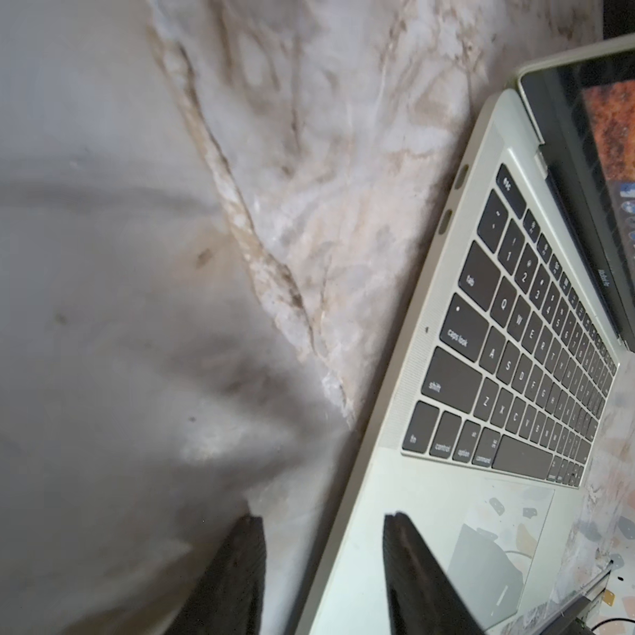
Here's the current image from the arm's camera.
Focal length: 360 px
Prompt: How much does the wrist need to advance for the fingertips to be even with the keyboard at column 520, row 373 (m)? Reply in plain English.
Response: 0.084 meters ahead.

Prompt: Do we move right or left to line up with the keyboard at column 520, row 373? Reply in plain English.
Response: Right, that's it.

